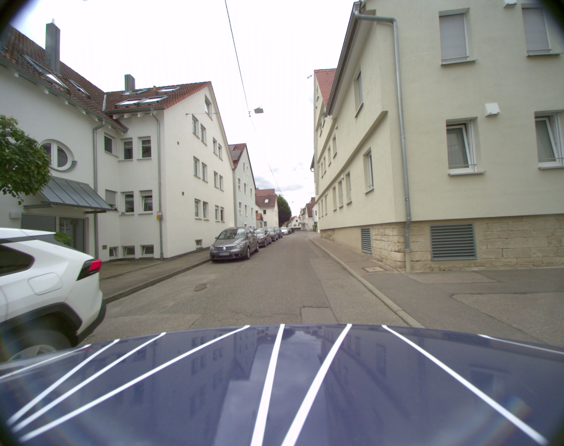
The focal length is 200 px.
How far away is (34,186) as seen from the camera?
491 cm

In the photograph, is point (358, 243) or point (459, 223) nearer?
point (459, 223)

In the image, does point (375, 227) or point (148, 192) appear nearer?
point (375, 227)

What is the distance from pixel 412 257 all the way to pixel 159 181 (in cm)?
1097

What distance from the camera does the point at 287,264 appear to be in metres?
8.42

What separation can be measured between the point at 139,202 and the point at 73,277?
931cm

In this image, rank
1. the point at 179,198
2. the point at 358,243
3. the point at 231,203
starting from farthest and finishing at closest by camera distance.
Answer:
the point at 231,203
the point at 179,198
the point at 358,243

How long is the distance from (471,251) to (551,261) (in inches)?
73.7

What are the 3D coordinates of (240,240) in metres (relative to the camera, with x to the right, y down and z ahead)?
(-2.00, 0.74, 9.33)

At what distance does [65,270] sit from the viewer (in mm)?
2198

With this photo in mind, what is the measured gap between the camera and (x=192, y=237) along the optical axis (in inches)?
473

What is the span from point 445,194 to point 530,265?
2702 mm

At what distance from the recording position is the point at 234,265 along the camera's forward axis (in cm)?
861

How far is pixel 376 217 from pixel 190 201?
10.4 metres

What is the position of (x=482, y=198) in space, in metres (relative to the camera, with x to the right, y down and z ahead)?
(5.00, -0.68, 4.97)

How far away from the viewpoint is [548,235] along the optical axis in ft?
16.1

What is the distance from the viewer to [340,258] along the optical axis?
8.78m

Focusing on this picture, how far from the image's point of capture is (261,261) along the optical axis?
30.7ft

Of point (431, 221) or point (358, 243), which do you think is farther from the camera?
point (358, 243)

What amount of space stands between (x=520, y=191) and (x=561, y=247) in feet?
5.58

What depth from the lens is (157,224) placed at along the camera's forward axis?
32.0 ft

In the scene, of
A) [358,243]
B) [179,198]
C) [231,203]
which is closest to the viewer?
[358,243]

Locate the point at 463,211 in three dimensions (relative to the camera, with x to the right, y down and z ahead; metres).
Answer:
(4.53, -0.34, 4.98)
